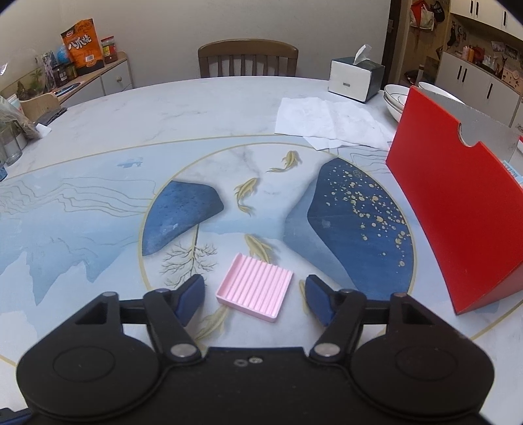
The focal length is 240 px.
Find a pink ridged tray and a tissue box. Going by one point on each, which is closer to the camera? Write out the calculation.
Pink ridged tray: at (254, 290), depth ≈ 15.9 cm
Tissue box: at (356, 78), depth ≈ 38.4 cm
Depths: 15.9 < 38.4
Answer: pink ridged tray
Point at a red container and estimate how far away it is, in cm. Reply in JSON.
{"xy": [451, 222], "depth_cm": 15.8}
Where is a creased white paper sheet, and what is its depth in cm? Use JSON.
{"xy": [327, 120], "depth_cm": 33.1}
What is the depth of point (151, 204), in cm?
21.9
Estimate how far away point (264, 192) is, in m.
0.23
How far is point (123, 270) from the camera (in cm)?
17.1
